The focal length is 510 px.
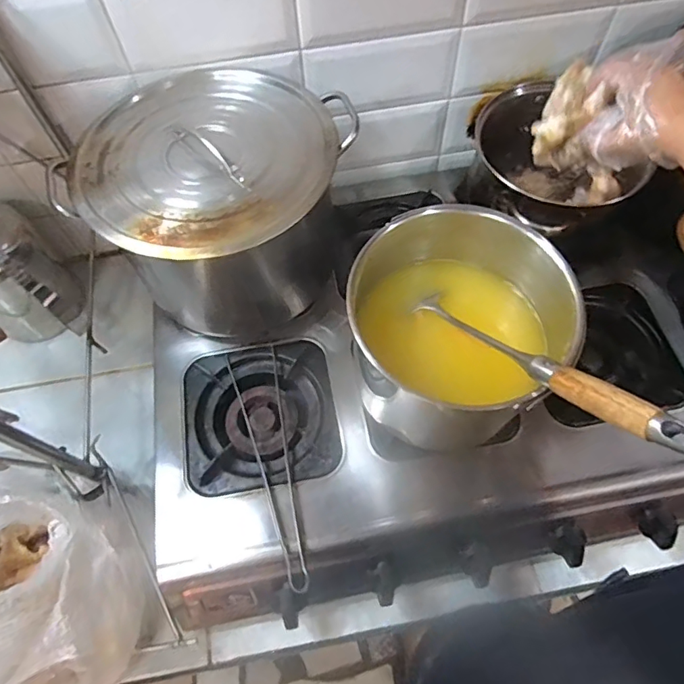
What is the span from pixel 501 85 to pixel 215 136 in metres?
0.405

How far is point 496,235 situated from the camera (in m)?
0.503

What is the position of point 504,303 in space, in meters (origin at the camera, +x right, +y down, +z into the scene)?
(0.185, -0.043, 0.583)

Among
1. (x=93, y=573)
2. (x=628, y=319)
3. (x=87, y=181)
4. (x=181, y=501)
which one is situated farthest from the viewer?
(x=628, y=319)

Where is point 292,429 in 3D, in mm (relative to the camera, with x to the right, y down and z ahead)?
(-60, 107, 626)

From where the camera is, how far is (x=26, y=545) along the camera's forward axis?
1.879 feet

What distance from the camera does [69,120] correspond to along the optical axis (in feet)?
2.090

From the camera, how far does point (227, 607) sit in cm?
56.9

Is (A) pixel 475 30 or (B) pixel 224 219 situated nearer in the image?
(B) pixel 224 219

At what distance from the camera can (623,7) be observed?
635 millimetres

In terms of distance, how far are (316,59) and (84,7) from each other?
0.254 metres

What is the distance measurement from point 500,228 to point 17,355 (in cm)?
73.5

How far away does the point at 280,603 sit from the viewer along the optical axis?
55.0 centimetres

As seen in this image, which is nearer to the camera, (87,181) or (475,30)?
(87,181)

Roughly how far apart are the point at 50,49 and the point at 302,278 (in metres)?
0.372

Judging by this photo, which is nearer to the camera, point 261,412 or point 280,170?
point 280,170

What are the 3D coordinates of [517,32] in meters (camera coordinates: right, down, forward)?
(0.219, -0.387, 0.639)

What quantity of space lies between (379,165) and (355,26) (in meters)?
0.202

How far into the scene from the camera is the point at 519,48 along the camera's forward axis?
657mm

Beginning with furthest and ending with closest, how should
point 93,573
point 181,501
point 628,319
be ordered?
point 628,319, point 181,501, point 93,573

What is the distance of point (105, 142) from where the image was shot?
55.9 cm

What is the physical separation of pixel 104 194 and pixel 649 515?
2.262 feet

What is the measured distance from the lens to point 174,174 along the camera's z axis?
540 mm
